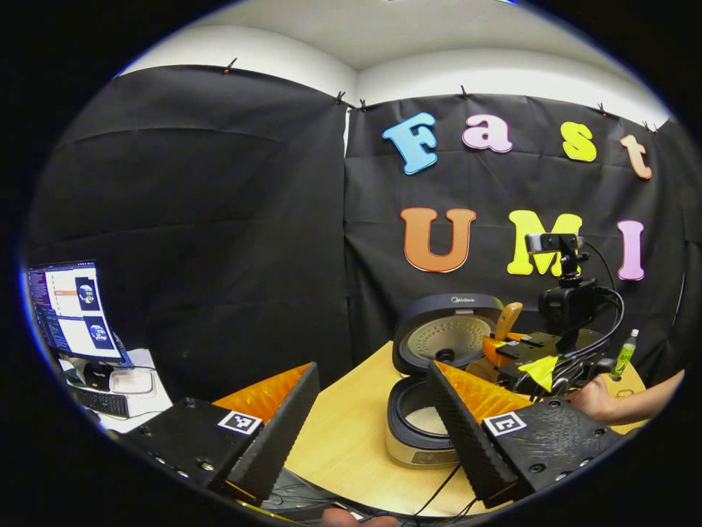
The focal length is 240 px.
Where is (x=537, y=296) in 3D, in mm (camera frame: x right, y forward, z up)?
(717, 689, -145)

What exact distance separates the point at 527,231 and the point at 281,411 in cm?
96.7

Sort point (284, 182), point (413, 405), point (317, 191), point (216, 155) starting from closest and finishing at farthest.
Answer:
point (413, 405)
point (216, 155)
point (284, 182)
point (317, 191)

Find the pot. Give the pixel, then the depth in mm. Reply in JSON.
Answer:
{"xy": [427, 420], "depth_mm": 387}

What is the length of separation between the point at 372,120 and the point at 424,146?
32.7 cm

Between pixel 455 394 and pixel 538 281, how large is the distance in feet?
2.926

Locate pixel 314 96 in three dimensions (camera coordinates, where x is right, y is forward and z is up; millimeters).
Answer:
(-204, 804, 866)

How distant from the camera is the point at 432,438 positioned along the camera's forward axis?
26.4cm

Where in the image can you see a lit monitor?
(73, 308)

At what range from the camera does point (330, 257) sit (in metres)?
0.999

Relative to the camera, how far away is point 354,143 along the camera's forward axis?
1001 mm

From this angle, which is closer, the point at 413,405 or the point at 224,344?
the point at 413,405

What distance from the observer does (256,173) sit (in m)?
0.723

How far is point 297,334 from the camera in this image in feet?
2.964

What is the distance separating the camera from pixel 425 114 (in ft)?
2.730

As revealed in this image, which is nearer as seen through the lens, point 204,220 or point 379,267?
point 204,220

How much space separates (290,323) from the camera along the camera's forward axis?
88.4 centimetres

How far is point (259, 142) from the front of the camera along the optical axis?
2.295 ft

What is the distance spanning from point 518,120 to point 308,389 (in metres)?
1.180

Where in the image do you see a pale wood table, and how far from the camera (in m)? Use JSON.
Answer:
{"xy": [346, 438], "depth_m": 0.367}
